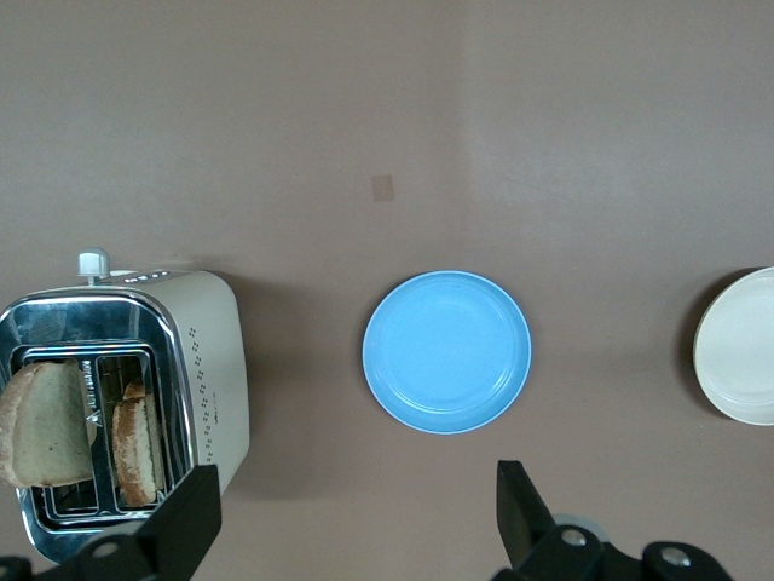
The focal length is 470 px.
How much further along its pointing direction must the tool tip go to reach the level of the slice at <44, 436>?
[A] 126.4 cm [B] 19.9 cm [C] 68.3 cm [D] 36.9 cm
[B]
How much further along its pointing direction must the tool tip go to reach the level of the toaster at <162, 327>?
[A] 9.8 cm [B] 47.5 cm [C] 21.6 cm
[C]
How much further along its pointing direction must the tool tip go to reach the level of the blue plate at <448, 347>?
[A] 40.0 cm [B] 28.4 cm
[A]
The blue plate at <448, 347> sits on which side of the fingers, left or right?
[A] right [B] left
[A]
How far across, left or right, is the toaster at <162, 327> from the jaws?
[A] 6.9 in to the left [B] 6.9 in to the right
[A]
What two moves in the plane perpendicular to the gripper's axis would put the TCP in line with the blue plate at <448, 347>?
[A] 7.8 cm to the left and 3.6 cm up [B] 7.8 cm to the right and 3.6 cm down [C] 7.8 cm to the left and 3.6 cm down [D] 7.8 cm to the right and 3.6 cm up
[B]
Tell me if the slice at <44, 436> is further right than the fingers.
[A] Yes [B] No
[B]
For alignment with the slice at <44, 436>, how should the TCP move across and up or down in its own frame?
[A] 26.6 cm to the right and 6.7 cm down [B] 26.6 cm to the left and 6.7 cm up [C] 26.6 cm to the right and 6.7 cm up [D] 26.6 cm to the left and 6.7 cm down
[D]
